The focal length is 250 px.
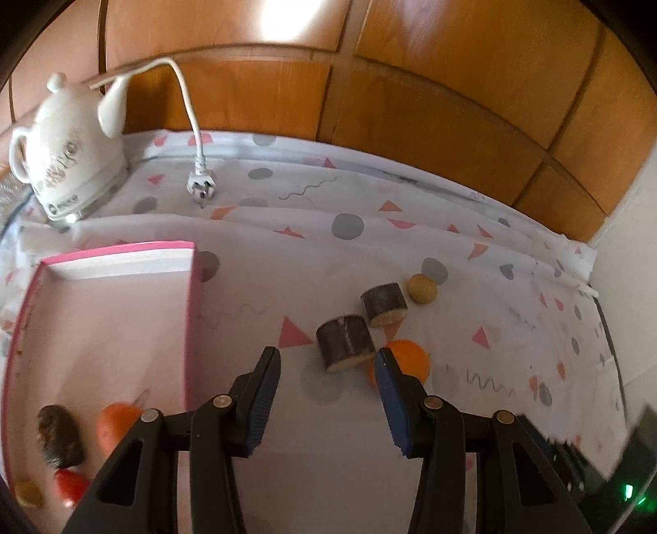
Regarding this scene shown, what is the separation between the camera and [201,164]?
0.690 feet

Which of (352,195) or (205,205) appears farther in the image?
(352,195)

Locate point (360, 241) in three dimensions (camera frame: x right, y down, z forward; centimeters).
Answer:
(3.3, -4.2, 23.9)

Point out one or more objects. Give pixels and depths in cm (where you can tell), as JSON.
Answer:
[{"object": "pink-rimmed cardboard box", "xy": [191, 312], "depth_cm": 14.1}, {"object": "round orange fruit", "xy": [405, 362]}]

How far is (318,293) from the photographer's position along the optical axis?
0.198 meters

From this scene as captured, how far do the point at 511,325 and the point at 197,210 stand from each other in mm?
365

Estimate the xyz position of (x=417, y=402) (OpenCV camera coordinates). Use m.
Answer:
(0.032, 0.041, 0.077)

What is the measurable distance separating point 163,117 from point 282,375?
39.0cm

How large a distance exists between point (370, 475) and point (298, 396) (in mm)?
72

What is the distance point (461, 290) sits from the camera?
0.240m

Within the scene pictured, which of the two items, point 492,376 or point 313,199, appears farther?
point 313,199

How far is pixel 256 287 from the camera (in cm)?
18.7

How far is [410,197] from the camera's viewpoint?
12.17 inches

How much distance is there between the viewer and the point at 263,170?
283mm

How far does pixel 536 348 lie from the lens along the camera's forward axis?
8.67 inches

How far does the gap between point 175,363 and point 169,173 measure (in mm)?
248

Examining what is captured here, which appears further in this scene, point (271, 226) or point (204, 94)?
point (204, 94)

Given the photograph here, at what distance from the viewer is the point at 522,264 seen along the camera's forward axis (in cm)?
27.6
